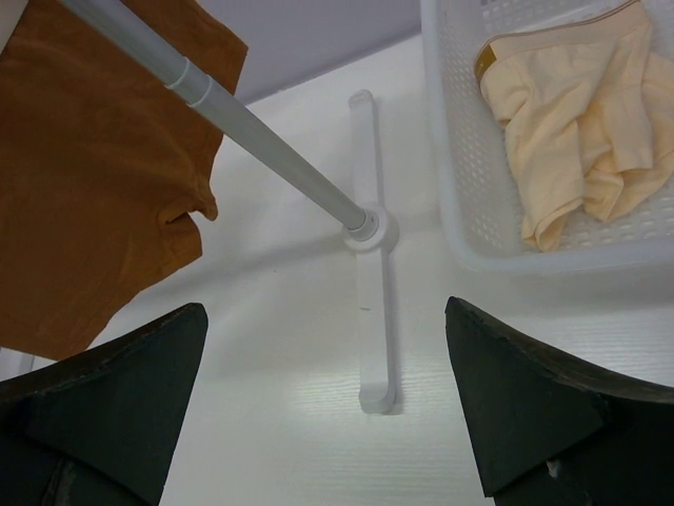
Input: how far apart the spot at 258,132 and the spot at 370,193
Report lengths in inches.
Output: About 7.5 in
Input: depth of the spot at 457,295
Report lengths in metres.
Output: About 0.398 m
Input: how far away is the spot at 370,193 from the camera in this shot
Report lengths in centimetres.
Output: About 46.1 cm
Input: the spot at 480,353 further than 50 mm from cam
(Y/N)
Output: Y
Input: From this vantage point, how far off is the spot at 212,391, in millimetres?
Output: About 494 mm
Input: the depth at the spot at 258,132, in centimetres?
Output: About 29.3 cm
